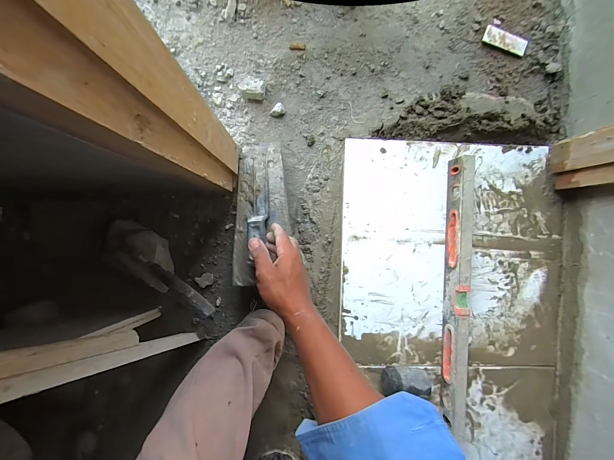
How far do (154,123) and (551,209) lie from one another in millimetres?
775

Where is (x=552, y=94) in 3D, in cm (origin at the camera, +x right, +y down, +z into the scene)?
(55.9, -30.9, 66.3)

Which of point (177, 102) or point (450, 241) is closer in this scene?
point (177, 102)

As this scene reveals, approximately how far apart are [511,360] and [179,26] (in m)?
1.040

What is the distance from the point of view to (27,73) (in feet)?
0.460

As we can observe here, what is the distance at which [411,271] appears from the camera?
642mm

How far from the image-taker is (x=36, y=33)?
0.142m

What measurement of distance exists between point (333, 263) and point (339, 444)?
39.7 cm

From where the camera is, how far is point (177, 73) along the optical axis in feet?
0.944

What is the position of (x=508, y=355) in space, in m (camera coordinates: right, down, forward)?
(0.445, 0.276, 0.644)

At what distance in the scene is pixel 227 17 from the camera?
2.092 feet

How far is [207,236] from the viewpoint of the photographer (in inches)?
25.85

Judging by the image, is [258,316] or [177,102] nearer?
[177,102]

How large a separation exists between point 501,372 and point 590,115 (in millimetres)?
575

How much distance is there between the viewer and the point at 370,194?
0.632 meters

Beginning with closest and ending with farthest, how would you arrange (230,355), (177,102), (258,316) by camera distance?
(177,102) < (230,355) < (258,316)

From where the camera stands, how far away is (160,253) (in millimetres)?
595

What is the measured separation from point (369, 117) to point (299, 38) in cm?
23.7

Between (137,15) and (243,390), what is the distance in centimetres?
48.5

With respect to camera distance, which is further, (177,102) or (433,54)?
(433,54)

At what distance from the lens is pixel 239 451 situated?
0.414 meters

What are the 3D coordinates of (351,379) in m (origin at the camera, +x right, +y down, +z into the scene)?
(0.048, 0.160, 0.311)

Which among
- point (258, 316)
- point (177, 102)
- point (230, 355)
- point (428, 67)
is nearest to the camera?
point (177, 102)
